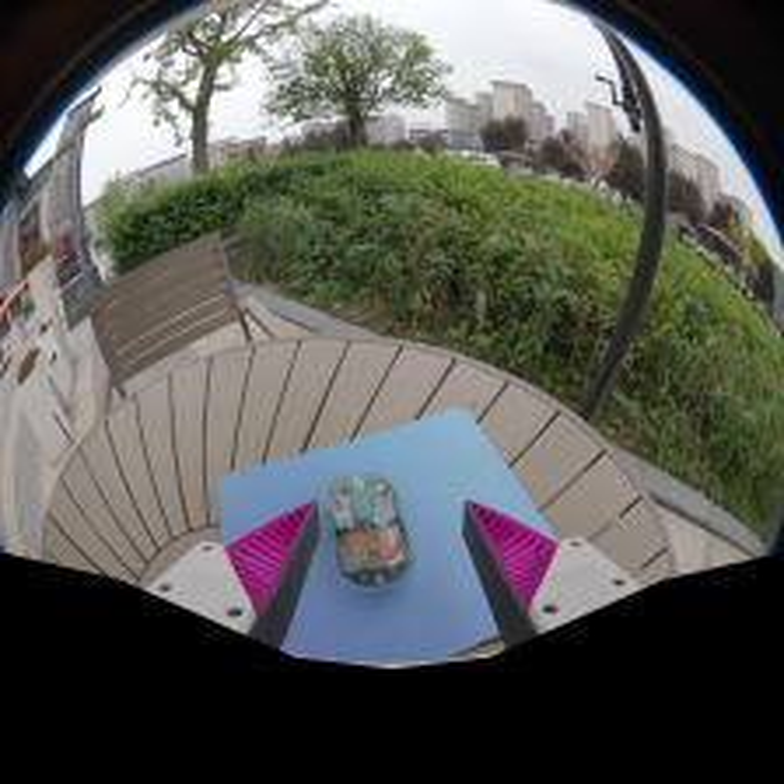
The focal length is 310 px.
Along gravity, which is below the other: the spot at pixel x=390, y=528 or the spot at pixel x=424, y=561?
spot at pixel x=424, y=561
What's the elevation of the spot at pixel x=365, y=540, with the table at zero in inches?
1.2
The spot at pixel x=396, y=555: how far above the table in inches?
1.1
